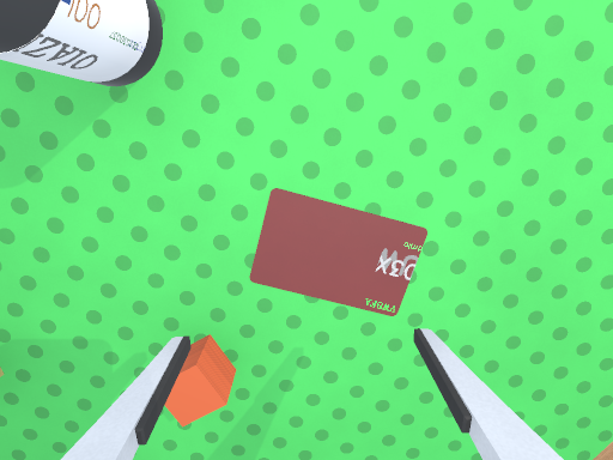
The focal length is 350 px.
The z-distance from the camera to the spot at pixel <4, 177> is 17 centimetres.
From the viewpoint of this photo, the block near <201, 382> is 18 centimetres away.
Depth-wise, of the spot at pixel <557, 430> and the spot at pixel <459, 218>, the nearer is the spot at pixel <459, 218>.
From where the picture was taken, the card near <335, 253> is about 19 centimetres away.
